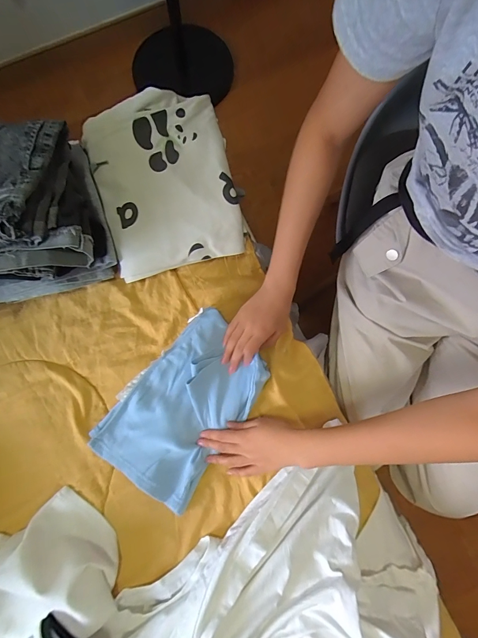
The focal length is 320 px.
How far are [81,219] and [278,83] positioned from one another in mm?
994

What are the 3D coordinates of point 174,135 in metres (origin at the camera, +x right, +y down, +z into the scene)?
(-0.099, -0.280, 0.480)

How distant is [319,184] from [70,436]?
20.66 inches

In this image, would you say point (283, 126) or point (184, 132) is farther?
point (283, 126)

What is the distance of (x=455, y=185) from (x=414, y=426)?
251 millimetres

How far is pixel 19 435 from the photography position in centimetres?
48.8

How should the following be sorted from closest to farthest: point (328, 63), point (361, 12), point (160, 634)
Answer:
point (361, 12)
point (160, 634)
point (328, 63)

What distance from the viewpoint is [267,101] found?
106.8 centimetres

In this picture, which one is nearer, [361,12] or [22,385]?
[361,12]

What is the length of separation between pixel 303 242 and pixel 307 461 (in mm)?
304

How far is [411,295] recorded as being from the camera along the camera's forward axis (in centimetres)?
45.9

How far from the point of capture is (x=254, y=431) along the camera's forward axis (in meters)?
0.470

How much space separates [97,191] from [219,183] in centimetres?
19.5

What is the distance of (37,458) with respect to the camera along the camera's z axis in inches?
19.15

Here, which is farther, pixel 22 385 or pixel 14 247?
pixel 22 385

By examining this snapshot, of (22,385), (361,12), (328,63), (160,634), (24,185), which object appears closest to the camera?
(361,12)

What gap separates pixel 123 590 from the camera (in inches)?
18.28

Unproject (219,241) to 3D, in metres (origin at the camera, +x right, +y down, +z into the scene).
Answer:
(-0.033, -0.126, 0.514)

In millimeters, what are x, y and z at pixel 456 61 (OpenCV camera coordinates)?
(147, -174, 219)

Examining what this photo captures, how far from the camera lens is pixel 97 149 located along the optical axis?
47.8cm

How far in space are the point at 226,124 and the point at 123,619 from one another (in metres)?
1.219

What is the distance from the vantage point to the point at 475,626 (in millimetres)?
892

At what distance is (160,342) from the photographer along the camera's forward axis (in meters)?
0.521
